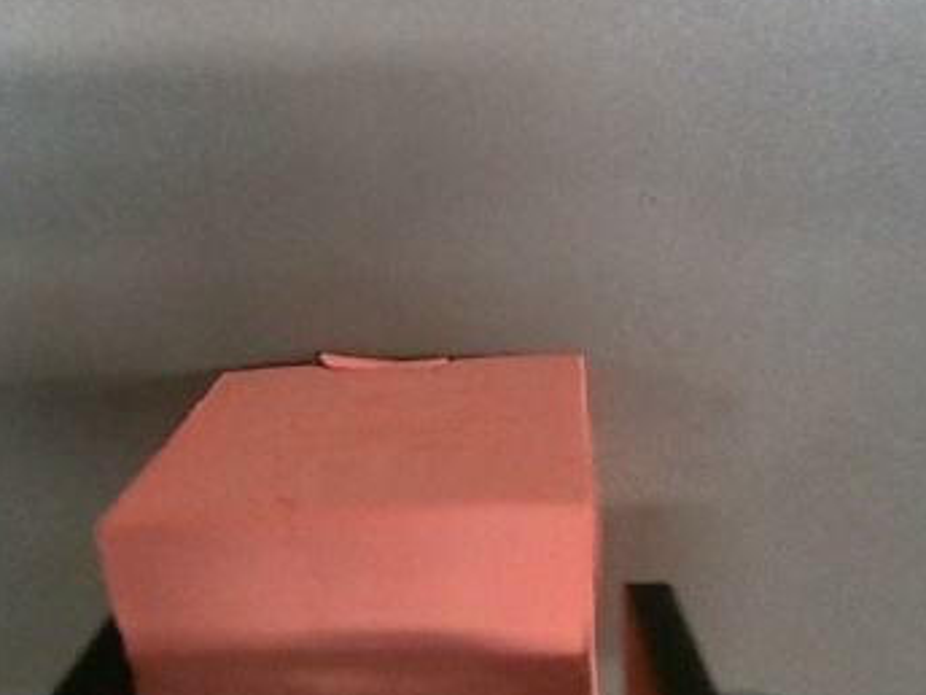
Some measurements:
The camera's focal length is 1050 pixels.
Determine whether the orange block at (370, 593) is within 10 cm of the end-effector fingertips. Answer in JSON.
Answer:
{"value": true}
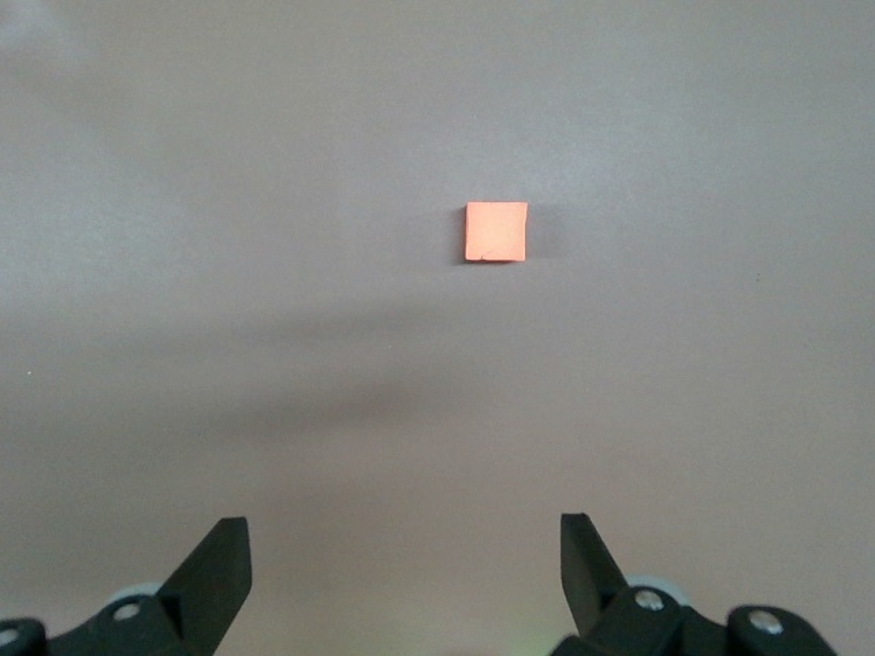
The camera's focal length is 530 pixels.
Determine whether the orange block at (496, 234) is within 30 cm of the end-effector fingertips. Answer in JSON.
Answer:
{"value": false}
